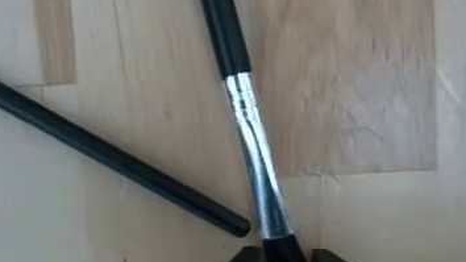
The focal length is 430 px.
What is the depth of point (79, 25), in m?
0.094
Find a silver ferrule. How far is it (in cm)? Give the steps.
Location: (274, 221)
Endpoints: (234, 75), (278, 237)
Span in the image = √((278 - 234)² + (237 - 75)²) = 168 px
True span ≈ 3.8 cm
Depth = focal length · true span / span in the image = 430 · 3.8 / 168 = 9.7 cm
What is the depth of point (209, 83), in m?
0.096
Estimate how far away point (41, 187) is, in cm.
9.8
